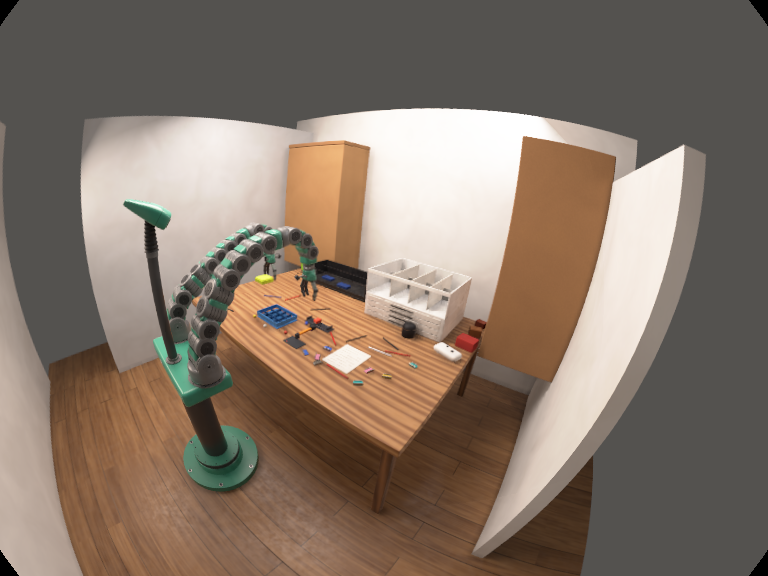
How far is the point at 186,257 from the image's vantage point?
7.356ft

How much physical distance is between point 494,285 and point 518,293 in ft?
2.879

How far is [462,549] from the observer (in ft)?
3.398

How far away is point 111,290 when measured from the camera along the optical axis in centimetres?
162.5

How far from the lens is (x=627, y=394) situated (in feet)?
1.708

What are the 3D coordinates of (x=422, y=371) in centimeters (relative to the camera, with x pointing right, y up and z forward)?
(21.1, -45.8, 148.1)

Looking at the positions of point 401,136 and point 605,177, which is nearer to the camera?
point 605,177

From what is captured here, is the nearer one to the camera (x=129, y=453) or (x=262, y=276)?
(x=129, y=453)

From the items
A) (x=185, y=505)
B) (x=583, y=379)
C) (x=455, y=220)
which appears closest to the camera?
(x=583, y=379)

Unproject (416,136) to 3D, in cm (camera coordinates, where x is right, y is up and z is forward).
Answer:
(31.1, 144.8, 240.0)

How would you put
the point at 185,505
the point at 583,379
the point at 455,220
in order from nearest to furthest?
the point at 583,379, the point at 185,505, the point at 455,220

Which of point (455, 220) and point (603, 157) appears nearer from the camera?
point (603, 157)

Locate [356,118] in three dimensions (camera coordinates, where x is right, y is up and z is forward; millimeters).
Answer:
(-303, 1869, 2693)

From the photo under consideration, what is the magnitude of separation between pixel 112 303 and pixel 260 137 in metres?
2.226

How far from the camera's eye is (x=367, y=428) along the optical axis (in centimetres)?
106.3

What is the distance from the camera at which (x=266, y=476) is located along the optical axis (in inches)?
54.44

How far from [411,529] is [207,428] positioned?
1.287 metres

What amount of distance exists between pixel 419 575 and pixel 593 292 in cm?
172.5

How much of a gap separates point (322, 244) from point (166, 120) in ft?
6.649

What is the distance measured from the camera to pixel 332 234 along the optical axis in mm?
2725

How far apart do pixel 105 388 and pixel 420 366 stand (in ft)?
9.186

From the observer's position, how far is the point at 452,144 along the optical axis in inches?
88.18

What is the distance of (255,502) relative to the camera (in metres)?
1.187
